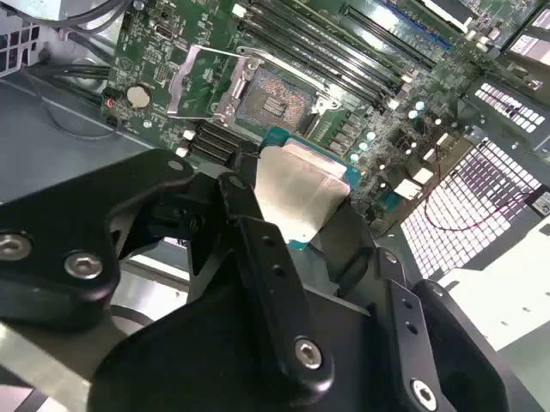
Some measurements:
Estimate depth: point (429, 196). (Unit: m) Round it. 0.32 metres
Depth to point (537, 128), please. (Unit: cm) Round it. 23 centimetres
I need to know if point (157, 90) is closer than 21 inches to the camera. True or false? True
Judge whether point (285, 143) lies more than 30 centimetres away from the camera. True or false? False
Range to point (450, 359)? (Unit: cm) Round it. 9 centimetres
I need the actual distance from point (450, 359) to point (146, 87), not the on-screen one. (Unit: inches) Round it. 12 inches
